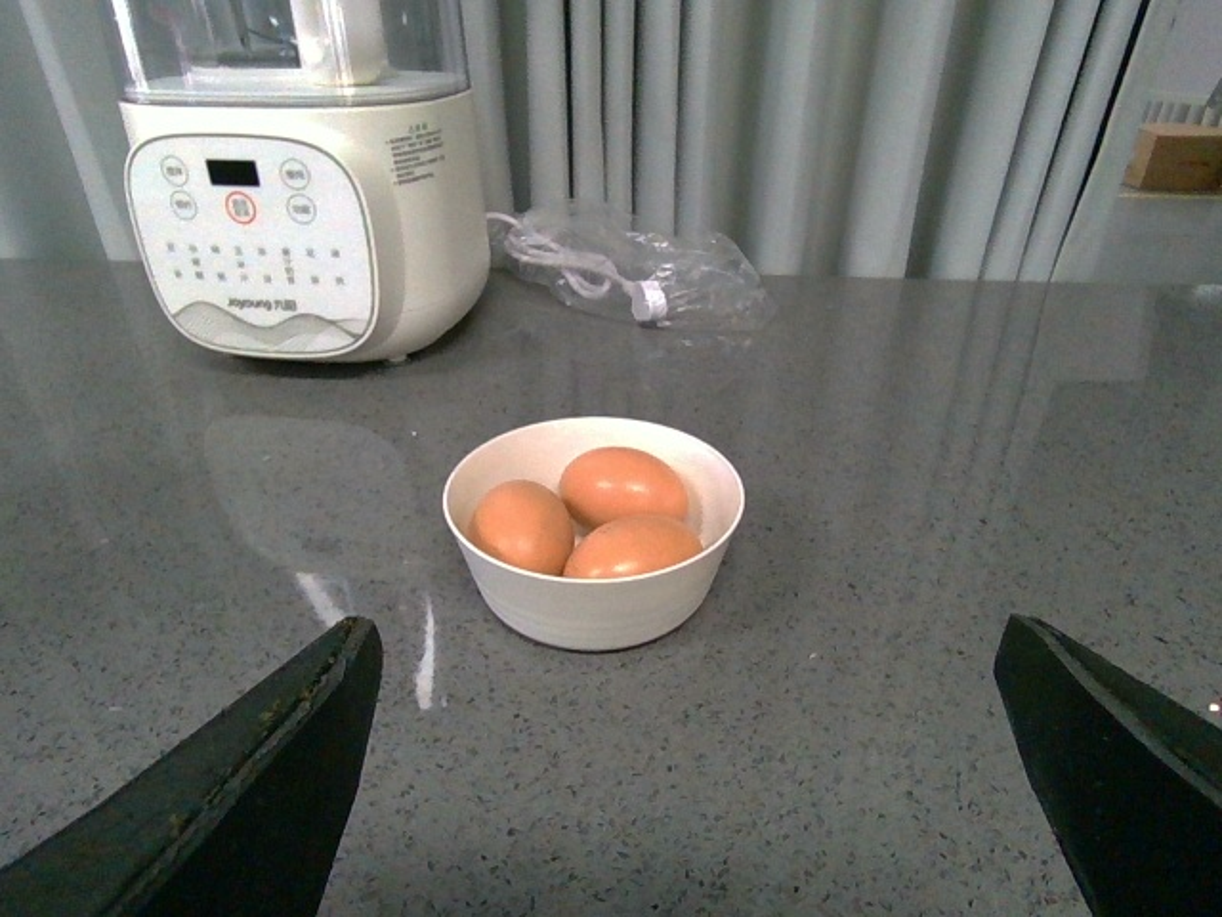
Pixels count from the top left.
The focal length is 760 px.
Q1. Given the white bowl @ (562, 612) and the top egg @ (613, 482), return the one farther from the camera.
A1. top egg

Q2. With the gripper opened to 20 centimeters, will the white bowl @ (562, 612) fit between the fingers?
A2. Yes.

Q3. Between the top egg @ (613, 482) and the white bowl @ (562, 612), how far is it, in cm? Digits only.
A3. 7.4

